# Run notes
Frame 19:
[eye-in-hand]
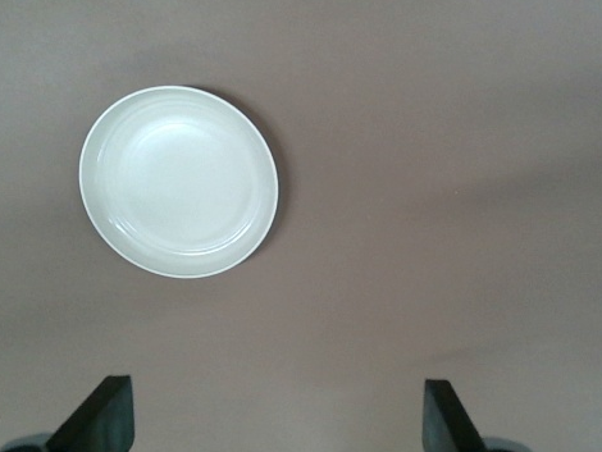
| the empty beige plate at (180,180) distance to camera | 51.3 centimetres |
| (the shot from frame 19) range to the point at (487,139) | 48.6 centimetres |
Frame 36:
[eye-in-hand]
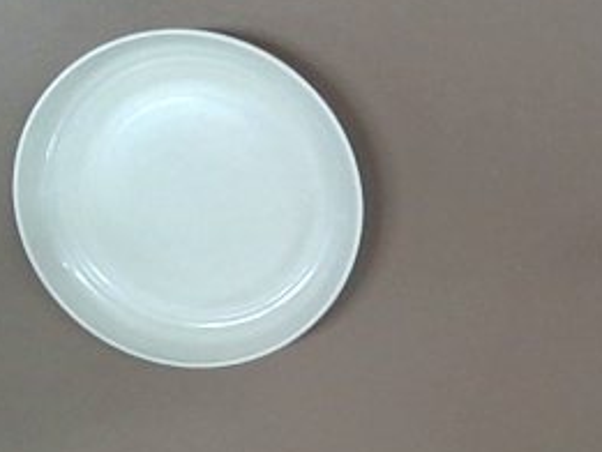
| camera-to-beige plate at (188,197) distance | 53.3 centimetres |
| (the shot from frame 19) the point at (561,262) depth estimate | 52.6 centimetres |
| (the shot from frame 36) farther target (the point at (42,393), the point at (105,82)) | The point at (42,393) |
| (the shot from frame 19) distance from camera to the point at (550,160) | 48.9 centimetres |
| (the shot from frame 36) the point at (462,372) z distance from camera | 54.7 centimetres |
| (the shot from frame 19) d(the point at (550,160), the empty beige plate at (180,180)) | 37.7 centimetres |
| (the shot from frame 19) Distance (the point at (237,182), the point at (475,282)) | 27.9 centimetres |
